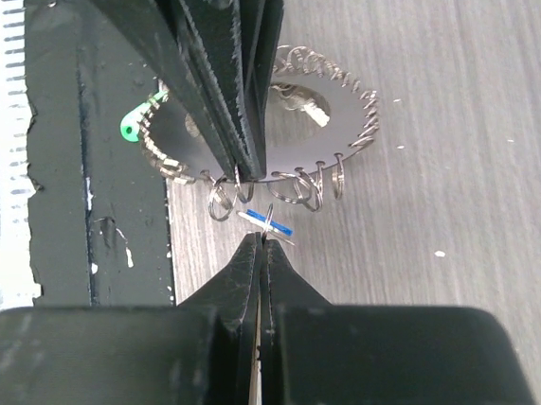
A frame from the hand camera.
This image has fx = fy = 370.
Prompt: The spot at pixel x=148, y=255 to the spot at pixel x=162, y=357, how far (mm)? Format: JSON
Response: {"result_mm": 251}

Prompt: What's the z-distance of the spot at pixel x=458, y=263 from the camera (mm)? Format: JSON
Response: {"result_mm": 259}

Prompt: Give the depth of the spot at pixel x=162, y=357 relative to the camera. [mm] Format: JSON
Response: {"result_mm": 31}

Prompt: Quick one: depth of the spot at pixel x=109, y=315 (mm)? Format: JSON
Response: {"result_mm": 34}

